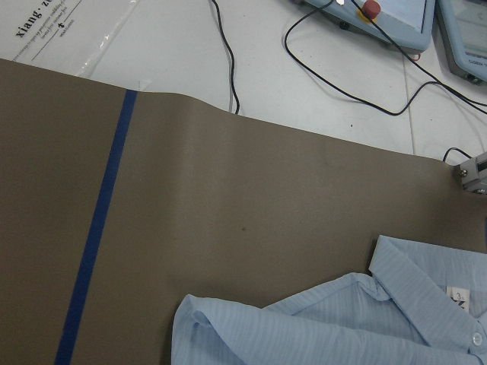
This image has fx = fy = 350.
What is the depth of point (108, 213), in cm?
28.4
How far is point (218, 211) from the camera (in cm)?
31.1
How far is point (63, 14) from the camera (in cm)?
44.9
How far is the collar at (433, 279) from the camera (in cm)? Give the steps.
True size ≈ 9.4 cm
Endpoints: (423, 338), (440, 246)
Size in pixels = √((440 - 423)² + (338 - 246)²) = 94 px
Distance from the camera = focal length · true size / size in pixels = 350 · 9.4 / 94 = 35.0 cm
